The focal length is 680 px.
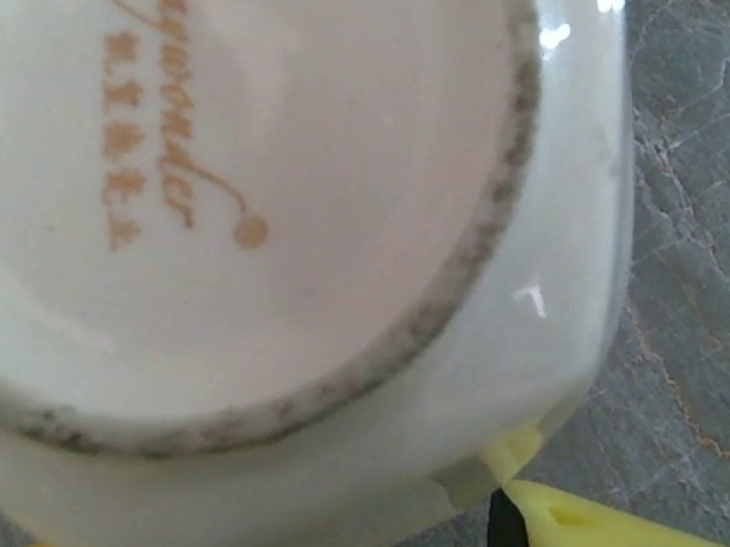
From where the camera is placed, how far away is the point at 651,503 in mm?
143

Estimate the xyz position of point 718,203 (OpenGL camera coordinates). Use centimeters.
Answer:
(7.7, 1.5, -14.9)

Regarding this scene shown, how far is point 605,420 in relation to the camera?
5.72 inches

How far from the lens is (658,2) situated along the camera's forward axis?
155 mm

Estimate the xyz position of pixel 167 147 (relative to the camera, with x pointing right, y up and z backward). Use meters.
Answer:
(-0.013, 0.008, -0.043)

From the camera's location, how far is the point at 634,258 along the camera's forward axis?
5.85 inches

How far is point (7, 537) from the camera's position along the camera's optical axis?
14.7cm

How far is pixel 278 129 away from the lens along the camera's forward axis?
42mm

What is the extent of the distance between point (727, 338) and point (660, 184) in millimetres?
35

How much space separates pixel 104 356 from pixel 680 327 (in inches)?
5.33

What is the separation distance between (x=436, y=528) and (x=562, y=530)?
0.075 metres

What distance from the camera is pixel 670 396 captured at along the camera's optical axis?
14.5 centimetres

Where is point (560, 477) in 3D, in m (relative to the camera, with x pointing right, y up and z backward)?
(0.041, -0.043, -0.145)

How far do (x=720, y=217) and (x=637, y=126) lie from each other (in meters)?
0.026

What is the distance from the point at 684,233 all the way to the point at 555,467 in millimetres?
58

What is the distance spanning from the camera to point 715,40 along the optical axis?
0.153 metres

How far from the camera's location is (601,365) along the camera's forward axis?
14.6 centimetres
